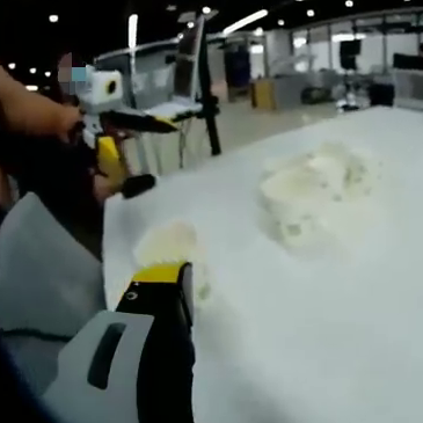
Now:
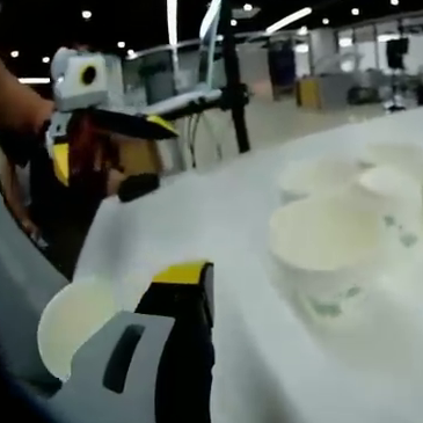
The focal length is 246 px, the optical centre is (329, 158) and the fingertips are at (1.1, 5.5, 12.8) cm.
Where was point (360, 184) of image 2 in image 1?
[320, 182]
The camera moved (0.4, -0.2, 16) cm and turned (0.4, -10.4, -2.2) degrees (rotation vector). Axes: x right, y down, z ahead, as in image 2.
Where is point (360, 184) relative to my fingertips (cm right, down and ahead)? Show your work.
In image 1: (320, 182)
Lens distortion: small
Without the rotation = (320, 182) rotated by (-0.4, 10.4, 2.2) degrees = (364, 184)
Shift in x = 364 - 360 = 4 px, too small to triangulate
Estimated depth ≈ 19.1 cm
Right of the camera = (x - centre x) · depth / focal length = (360 - 329) · 19.1 / 246 = 2.4 cm
Down from the camera = (y - centre y) · depth / focal length = (184 - 158) · 19.1 / 246 = 2.0 cm
From the fingertips = (right, down, depth) - fingertips = (2.4, 2.0, 19.1) - (1.1, 5.5, 12.8) = (1.3, -3.5, 6.3) cm
Would closing now pinch that exact spot? no
